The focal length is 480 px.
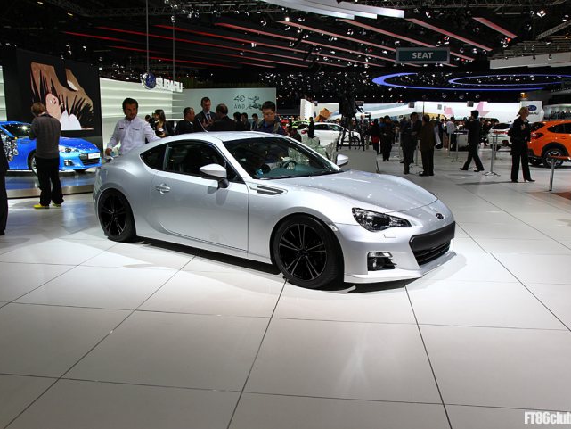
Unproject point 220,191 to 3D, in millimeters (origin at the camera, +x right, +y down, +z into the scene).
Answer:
(-591, -210, 4404)

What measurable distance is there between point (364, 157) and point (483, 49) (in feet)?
63.4

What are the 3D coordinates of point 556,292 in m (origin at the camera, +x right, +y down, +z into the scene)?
(2.22, 0.64, 3.97)

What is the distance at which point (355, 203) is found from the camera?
3.85 m

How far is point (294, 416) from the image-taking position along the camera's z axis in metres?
2.28

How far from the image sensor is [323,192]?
13.0 ft

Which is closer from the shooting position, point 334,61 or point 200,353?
point 200,353

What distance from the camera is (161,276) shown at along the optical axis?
4.41m

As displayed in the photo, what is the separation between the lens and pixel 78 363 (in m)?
2.82

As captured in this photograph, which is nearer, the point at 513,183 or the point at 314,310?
the point at 314,310

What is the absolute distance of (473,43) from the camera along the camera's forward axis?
76.3 feet

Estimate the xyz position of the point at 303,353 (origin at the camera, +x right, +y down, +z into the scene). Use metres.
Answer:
(0.11, 0.84, 2.91)

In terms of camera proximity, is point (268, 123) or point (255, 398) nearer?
point (255, 398)

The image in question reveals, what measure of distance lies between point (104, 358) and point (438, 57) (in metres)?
18.8

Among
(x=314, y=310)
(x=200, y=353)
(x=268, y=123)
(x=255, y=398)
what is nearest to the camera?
(x=255, y=398)

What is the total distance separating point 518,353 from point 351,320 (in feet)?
3.48

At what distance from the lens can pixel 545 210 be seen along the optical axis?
24.9 ft

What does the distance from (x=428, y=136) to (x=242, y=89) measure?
48.6 feet

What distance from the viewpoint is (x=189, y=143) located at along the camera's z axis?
4.90 meters

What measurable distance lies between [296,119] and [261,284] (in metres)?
26.9

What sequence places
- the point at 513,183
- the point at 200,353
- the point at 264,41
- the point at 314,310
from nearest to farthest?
the point at 200,353 → the point at 314,310 → the point at 513,183 → the point at 264,41

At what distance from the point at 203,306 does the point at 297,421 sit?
1.63 m

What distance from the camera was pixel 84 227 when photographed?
639 centimetres
